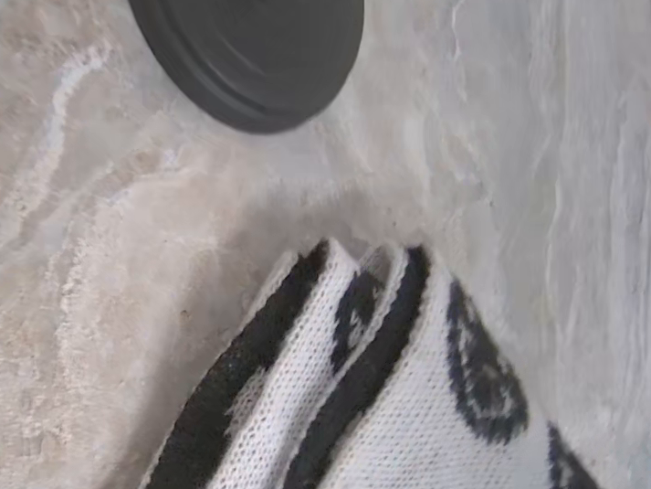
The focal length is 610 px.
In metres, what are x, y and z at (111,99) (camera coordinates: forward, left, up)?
(0.214, 0.076, 0.048)

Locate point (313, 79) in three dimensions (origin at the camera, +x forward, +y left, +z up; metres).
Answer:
(0.272, 0.009, 0.061)

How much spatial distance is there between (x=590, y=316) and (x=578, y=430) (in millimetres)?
67

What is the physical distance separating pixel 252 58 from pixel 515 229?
193 mm

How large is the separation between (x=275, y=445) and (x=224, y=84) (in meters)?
0.126

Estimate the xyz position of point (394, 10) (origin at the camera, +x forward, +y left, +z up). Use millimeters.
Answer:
(333, -27, 101)

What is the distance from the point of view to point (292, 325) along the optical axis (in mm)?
223

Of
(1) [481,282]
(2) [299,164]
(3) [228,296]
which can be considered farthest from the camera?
(1) [481,282]

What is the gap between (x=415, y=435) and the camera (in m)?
0.234

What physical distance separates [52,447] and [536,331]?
0.939 feet

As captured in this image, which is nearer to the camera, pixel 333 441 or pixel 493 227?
pixel 333 441

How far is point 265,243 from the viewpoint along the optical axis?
25.1 centimetres

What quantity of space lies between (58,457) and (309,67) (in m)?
0.176

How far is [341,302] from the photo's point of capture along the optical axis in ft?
0.772

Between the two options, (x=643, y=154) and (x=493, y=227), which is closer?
(x=493, y=227)

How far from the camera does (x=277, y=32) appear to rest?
0.858ft

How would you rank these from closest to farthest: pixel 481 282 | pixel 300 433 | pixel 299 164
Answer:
pixel 300 433
pixel 299 164
pixel 481 282

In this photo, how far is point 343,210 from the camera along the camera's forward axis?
0.940 feet

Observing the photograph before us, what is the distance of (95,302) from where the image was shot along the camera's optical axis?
0.194m

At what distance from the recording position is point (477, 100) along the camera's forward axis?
0.372 metres

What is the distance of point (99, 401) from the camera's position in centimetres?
18.8

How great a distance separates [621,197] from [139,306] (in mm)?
368

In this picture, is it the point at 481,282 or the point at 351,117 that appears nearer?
the point at 351,117
